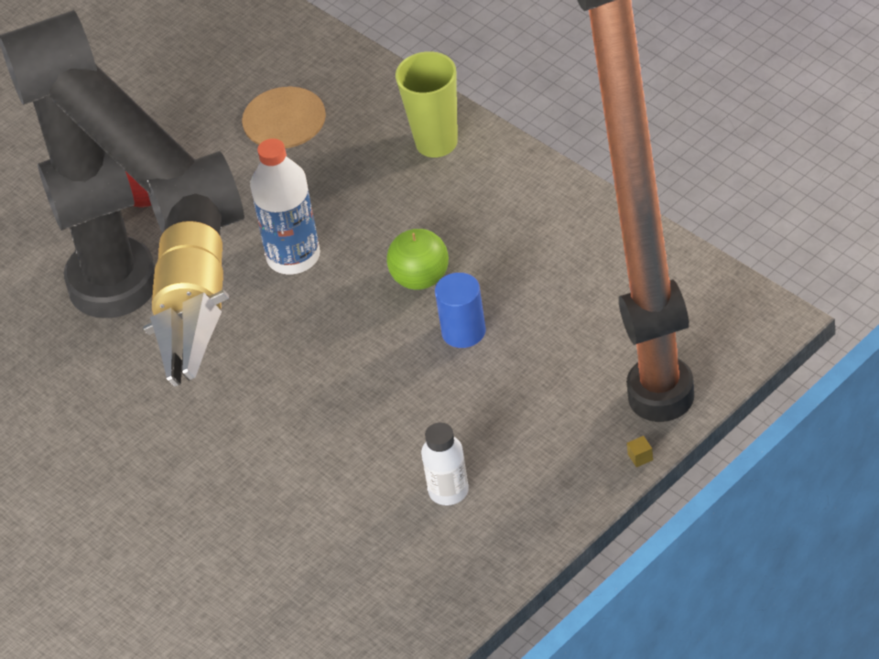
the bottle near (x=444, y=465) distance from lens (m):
3.6
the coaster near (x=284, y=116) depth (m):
4.0
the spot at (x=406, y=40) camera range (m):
5.1
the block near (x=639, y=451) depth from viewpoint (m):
3.6
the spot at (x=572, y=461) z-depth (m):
3.7
